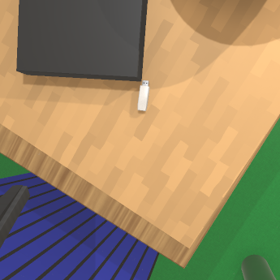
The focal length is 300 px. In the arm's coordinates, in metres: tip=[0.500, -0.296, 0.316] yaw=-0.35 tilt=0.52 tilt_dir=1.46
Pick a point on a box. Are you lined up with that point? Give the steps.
Box: pixel (83, 21)
Where the gripper would land: (192, 151)
Error right in the picture ≈ -0.127 m
Error up in the picture ≈ 0.154 m
Picture right, in the arm's axes = (cos(yaw), sin(yaw)) = (cos(-0.35), sin(-0.35)) = (0.939, -0.343)
Picture up, in the arm's axes = (-sin(yaw), cos(yaw)) = (0.343, 0.939)
Move = error right * picture right + error up * picture up = -0.127 * (0.939, -0.343) + 0.154 * (0.343, 0.939) = (-0.066, 0.188) m
New position = tip + move = (0.500, -0.296) + (-0.066, 0.188) = (0.434, -0.108) m
Distance to move = sqrt((-0.066)^2 + 0.188^2) = 0.199 m
Lined up (within 0.02 m)? 0.199 >= 0.02, so no
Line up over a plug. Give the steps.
Plug: pixel (143, 96)
Where the gripper would land: (192, 151)
Error right in the picture ≈ -0.060 m
Error up in the picture ≈ 0.068 m
Picture right, in the arm's axes = (cos(yaw), sin(yaw)) = (cos(-0.35), sin(-0.35)) = (0.939, -0.343)
Picture up, in the arm's axes = (-sin(yaw), cos(yaw)) = (0.343, 0.939)
Move = error right * picture right + error up * picture up = -0.060 * (0.939, -0.343) + 0.068 * (0.343, 0.939) = (-0.033, 0.084) m
New position = tip + move = (0.500, -0.296) + (-0.033, 0.084) = (0.467, -0.212) m
Distance to move = sqrt((-0.033)^2 + 0.084^2) = 0.090 m
Lined up to begin with (within 0.02 m)? 0.090 >= 0.02, so no
